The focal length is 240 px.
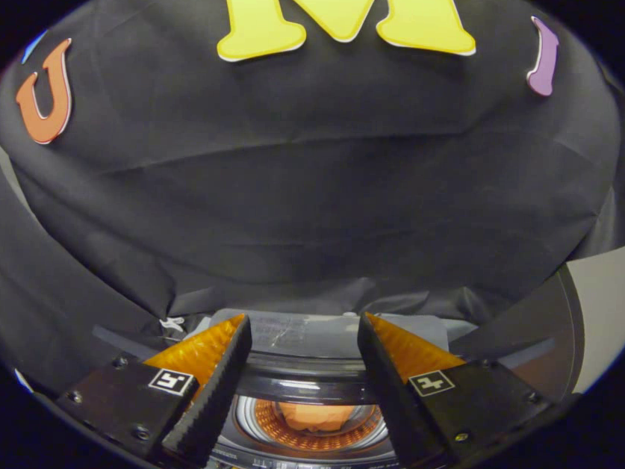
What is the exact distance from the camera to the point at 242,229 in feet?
1.859

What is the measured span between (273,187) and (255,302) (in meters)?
0.727

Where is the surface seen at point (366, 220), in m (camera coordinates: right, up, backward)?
(0.124, 0.036, -0.547)

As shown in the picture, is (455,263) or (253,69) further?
(455,263)

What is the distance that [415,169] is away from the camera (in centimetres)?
41.4

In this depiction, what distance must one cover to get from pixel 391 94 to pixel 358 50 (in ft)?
0.314

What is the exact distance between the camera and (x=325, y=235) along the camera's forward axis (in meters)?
0.595

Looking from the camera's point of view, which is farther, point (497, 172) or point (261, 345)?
point (497, 172)

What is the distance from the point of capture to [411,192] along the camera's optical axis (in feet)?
1.534

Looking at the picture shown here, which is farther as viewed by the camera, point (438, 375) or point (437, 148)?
point (437, 148)

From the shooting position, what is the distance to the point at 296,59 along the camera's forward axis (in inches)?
9.51

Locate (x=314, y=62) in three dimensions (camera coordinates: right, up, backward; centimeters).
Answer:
(0.4, 27.0, -24.7)

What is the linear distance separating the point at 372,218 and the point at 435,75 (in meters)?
0.379

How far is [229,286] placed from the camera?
0.899 m

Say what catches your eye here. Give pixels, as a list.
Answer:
- washing machine (312, 401)

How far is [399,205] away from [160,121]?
0.515 meters

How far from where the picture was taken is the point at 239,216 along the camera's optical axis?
52.6 cm

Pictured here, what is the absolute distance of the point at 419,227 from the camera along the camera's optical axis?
57.6 centimetres
